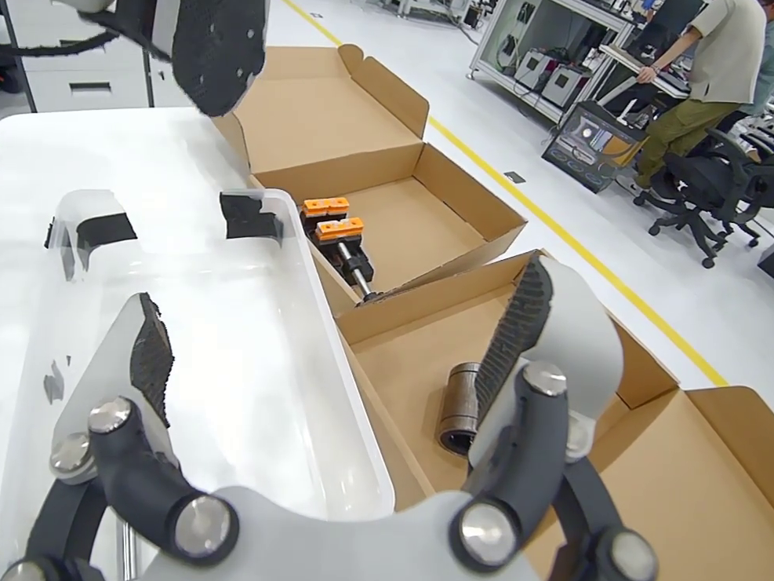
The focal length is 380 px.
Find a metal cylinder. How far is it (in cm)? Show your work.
Pixel: (459, 408)
Edge pixels: (452, 452), (469, 362)
Span in the image = √((469 − 452)² + (452 − 362)²) = 92 px
Real span ≈ 8.1 cm
Depth = focal length × real span / span in the image = 380 × 8.1 / 92 = 33.5 cm
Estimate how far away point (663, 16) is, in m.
2.193
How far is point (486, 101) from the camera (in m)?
3.156
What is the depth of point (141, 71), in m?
1.194
